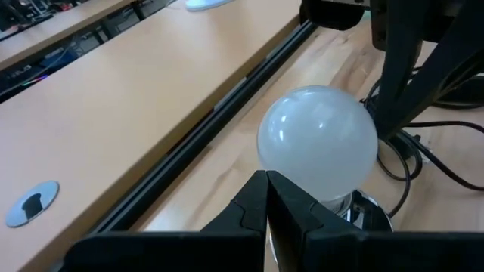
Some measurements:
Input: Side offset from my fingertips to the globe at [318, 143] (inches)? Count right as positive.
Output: 0.9
